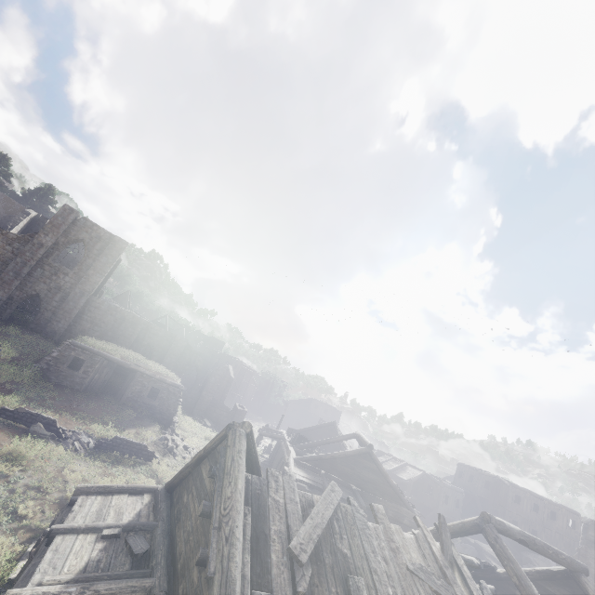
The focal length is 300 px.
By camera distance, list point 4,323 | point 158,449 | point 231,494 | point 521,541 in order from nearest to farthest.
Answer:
point 231,494 → point 521,541 → point 158,449 → point 4,323

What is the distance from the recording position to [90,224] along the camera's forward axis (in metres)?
28.1

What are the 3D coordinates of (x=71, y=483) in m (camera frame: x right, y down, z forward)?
(-9.81, 8.08, 12.90)

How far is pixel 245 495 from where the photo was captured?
6023 millimetres

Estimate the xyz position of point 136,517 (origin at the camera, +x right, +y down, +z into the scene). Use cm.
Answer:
(-443, 604, 817)

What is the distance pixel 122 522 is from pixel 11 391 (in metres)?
14.5

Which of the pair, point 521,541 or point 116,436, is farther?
point 116,436

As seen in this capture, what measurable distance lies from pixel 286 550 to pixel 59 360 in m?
21.2

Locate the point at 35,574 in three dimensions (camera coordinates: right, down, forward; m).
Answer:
(-5.00, 5.28, 5.68)

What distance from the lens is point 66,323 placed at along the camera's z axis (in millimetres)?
26438

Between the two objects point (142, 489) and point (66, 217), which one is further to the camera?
point (66, 217)

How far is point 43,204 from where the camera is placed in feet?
220

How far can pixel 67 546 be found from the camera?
21.6 ft

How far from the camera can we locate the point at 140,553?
21.0 ft

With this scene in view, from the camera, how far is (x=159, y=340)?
30.7 meters

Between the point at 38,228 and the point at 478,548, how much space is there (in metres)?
57.2

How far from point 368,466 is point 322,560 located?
15751mm

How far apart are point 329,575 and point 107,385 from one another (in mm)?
21927

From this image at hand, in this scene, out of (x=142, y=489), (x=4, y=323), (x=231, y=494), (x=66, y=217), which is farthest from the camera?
(x=66, y=217)

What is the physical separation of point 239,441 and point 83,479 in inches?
460

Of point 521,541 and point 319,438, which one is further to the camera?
point 319,438

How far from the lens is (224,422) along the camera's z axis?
3372 centimetres

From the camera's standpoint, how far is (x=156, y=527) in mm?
7707
